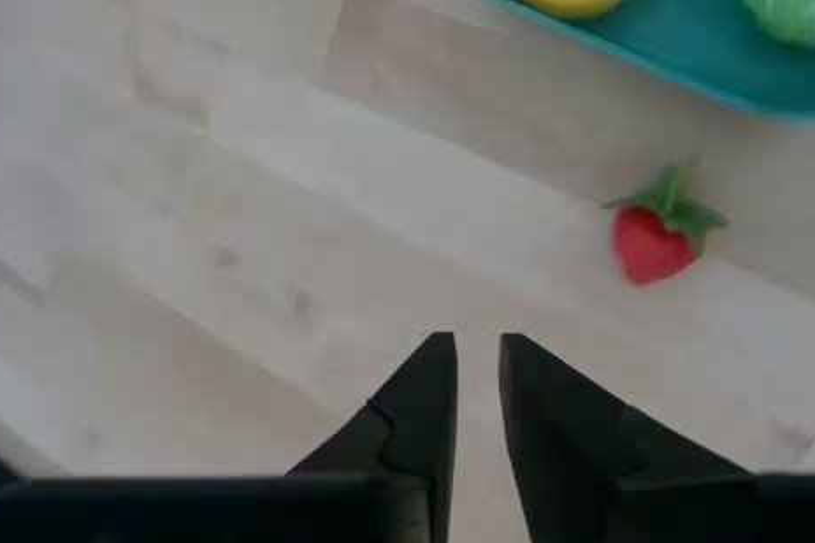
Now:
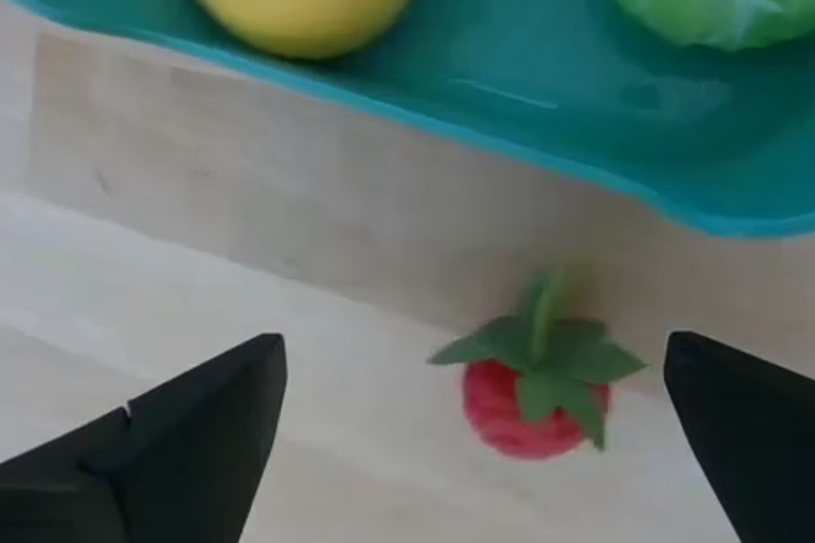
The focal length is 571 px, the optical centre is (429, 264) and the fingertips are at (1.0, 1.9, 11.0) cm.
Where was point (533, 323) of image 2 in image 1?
[668, 190]
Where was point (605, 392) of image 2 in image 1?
[703, 238]
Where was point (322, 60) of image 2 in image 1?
[569, 20]
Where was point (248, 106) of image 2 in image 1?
[495, 48]
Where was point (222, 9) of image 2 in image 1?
out of view
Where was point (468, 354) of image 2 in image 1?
[624, 207]
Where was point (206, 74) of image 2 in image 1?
[470, 25]
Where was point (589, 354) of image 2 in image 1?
[695, 214]
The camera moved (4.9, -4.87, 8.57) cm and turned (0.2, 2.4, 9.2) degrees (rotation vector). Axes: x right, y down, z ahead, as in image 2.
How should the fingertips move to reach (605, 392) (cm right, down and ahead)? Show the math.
Same point in image 1: (703, 238)
Lens distortion: small
Without the rotation = (703, 238) rotated by (-0.2, -2.4, -9.2) degrees = (667, 200)
Disparity in y = 200 − 392 = -192 px
Pixels from centre = 200 − 264 = -64 px
Depth = (focal length × move down − pixels from centre × move ahead) / disparity = (571 × (-4.87) − (-64) × 8.57) / (-192) = (-2780.77 − (-548.48)) / (-192) = -2232.29 / (-192) = 11.6 cm
Right of the camera = (x − centre x) × depth / focal length = (605 − 429) × 11.6 / 571 = 3.6 cm
Down from the camera = (y − centre y) × depth / focal length = (392 − 264) × 11.6 / 571 = 2.6 cm
From the fingertips = (right, down, depth) − fingertips = (3.6, 2.6, 11.6) − (1.0, 1.9, 11.0) = (2.6, 0.7, 0.6) cm
Is that point where the fingertips would close? maybe
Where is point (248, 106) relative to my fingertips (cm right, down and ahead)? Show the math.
Same point in image 1: (495, 48)
Lens distortion: small
Without the rotation = (495, 48) rotated by (-0.2, -2.4, -9.2) degrees = (436, 45)
Disparity in x = 436 − 248 = 188 px
Pixels from centre = 436 − 429 = 7 px
Depth = (focal length × move right − pixels from centre × move ahead) / disparity = (571 × 4.9 − 7 × 8.57) / 188 = (2797.9 − 59.99) / 188 = 2737.91 / 188 = 14.6 cm
Right of the camera = (x − centre x) × depth / focal length = (248 − 429) × 14.6 / 571 = -4.6 cm
Down from the camera = (y − centre y) × depth / focal length = (106 − 264) × 14.6 / 571 = -4.0 cm
From the fingertips = (right, down, depth) − fingertips = (-4.6, -4.0, 14.6) − (1.0, 1.9, 11.0) = (-5.6, -5.9, 3.6) cm
Is that point where the fingertips would close? no
